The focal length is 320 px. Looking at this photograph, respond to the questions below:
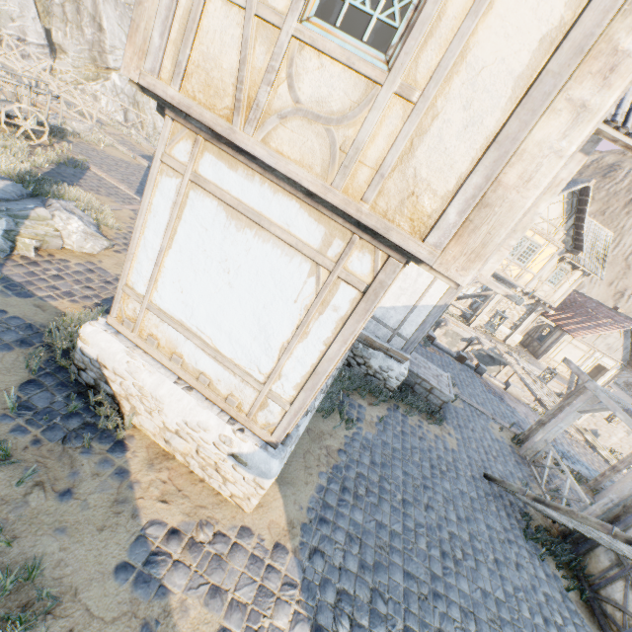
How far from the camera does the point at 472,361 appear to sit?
15898 millimetres

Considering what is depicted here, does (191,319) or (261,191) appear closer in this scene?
(261,191)

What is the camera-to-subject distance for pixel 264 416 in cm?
412

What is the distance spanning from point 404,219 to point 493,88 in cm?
109

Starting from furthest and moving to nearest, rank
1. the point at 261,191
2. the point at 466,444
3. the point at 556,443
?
the point at 556,443, the point at 466,444, the point at 261,191

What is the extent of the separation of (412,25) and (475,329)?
21.9 metres

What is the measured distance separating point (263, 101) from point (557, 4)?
2.23 m

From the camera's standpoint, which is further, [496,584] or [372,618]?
[496,584]

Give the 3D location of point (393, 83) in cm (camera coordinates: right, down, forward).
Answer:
(61, -184, 251)

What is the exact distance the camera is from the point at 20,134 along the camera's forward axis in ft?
35.5

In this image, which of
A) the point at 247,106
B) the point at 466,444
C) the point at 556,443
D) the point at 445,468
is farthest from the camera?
the point at 556,443

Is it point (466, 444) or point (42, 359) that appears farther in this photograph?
point (466, 444)

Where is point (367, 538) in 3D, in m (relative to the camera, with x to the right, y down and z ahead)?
(0.81, 3.47, 4.92)

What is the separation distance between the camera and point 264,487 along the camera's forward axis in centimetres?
409

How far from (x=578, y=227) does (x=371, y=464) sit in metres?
19.0

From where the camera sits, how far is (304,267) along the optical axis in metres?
3.40

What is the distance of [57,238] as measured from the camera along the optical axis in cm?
686

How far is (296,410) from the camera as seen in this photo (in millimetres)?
3891

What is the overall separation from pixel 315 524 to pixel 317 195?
15.0 feet

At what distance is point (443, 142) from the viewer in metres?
2.54

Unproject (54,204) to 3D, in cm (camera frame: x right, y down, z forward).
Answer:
(-594, -253, 719)

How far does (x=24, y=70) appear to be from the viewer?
48.3ft

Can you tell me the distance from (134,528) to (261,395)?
78.6 inches
